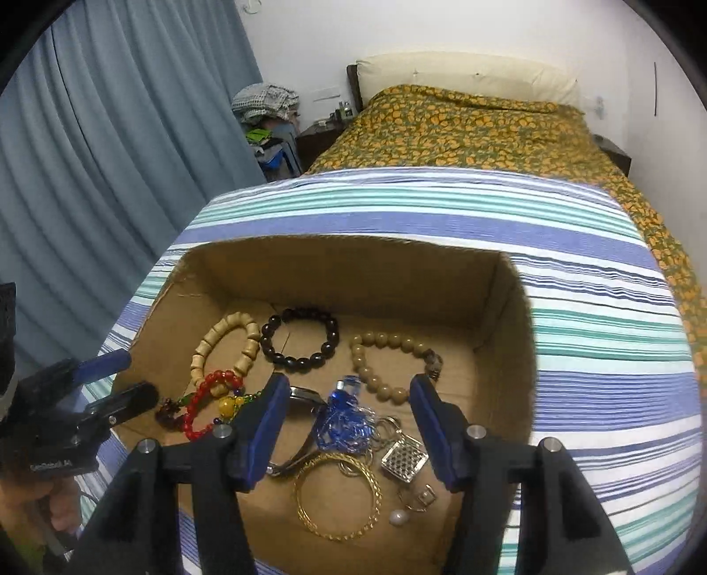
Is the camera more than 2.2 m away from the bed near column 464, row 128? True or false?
false

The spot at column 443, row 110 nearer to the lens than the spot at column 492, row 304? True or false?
false

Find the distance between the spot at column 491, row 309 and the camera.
0.172 m

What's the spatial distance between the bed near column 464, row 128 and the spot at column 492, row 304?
1.591 m

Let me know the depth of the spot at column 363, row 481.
0.163 m

